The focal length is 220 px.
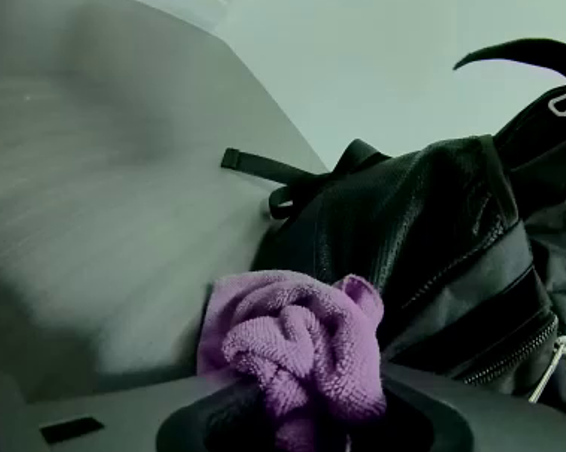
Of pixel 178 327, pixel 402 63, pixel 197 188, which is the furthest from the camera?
pixel 402 63

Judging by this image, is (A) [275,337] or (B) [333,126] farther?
(B) [333,126]

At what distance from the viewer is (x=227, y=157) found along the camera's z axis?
245 mm

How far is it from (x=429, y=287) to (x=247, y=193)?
0.203m

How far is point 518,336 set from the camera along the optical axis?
0.182 ft

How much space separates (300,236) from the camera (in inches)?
6.67

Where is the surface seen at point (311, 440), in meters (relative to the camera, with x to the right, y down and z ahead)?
(0.007, 0.075, 0.058)

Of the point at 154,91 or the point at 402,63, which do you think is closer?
the point at 154,91

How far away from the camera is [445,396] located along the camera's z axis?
0.156ft

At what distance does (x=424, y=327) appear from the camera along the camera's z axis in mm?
88

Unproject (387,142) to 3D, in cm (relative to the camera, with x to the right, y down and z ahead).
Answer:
(28.4, -24.0, 57.3)

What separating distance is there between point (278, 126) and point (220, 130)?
0.250 metres

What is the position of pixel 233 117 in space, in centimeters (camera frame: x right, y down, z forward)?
(-7.7, -16.6, 33.4)

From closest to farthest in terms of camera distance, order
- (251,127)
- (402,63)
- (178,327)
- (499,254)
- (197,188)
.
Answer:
(499,254) < (178,327) < (197,188) < (251,127) < (402,63)

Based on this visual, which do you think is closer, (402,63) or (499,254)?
(499,254)

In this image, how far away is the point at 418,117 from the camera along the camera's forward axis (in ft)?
1.695

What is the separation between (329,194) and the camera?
184 mm

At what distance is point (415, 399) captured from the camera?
51 mm

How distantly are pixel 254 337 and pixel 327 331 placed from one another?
2.9 centimetres

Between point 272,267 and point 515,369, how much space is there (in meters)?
0.159

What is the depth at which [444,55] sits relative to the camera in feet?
1.408

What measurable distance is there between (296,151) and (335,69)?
277 mm

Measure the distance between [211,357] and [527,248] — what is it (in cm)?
18.3
